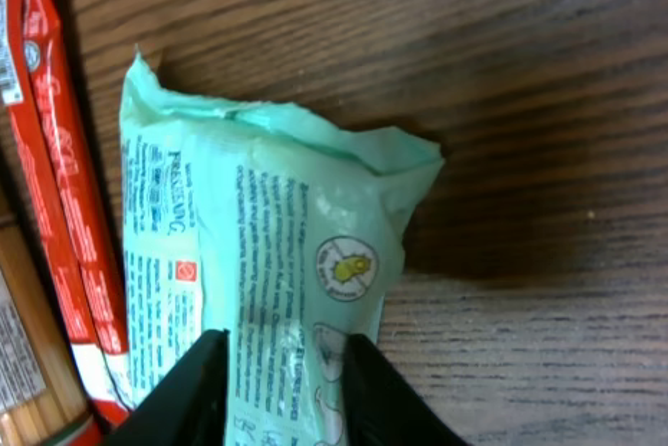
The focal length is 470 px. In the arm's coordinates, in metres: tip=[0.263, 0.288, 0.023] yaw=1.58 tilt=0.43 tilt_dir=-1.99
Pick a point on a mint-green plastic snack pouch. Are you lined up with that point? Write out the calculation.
Mint-green plastic snack pouch: at (263, 187)
Going straight down, the gripper lands at: (287, 356)
Gap right in the image ≈ -0.007 m
Gap up in the image ≈ 0.034 m
Image right, in the arm's axes = (cos(yaw), sin(yaw)) = (cos(1.58), sin(1.58)) = (-0.009, 1.000)
Image up, in the arm's axes = (-sin(yaw), cos(yaw)) = (-1.000, -0.009)
Move = gap right × image right + gap up × image up = -0.007 × (-0.009, 1.000) + 0.034 × (-1.000, -0.009) = (-0.034, -0.007) m
New position = tip + move = (0.263, 0.288) + (-0.034, -0.007) = (0.229, 0.281) m
Length of the move = √((-0.034)² + (-0.007)²) = 0.035 m
Lined up (within 0.02 m)? 0.035 ≥ 0.02, so no
